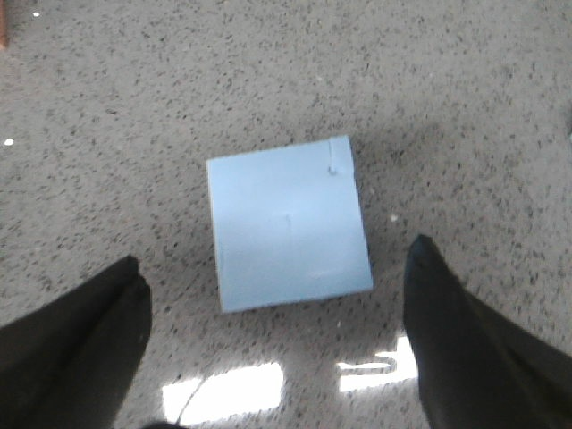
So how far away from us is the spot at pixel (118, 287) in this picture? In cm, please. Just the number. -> 9.1
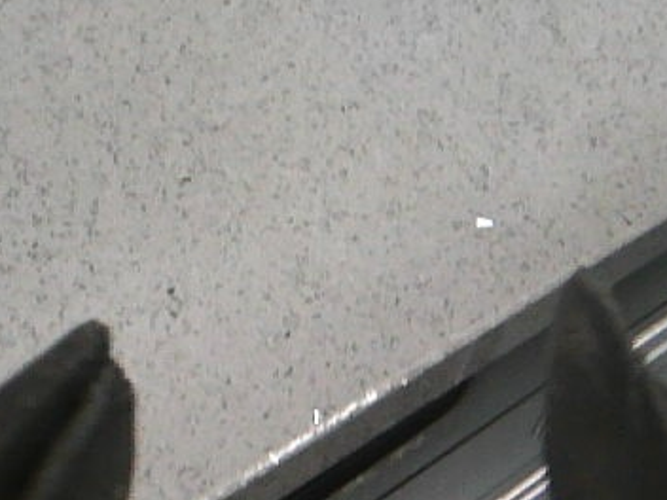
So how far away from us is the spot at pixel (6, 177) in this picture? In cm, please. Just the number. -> 31.9
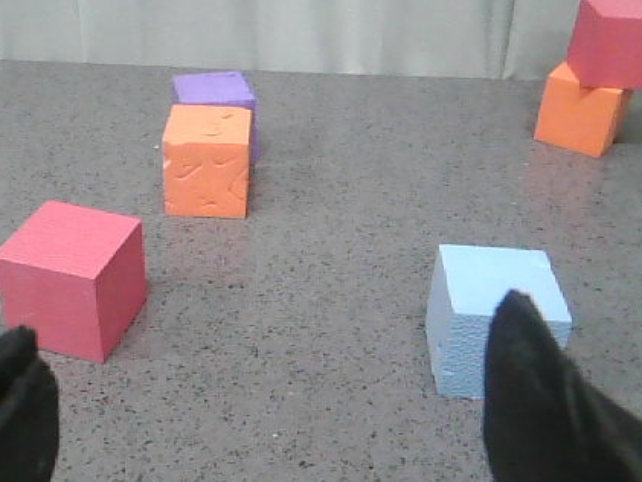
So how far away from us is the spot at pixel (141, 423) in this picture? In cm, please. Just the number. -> 38.6
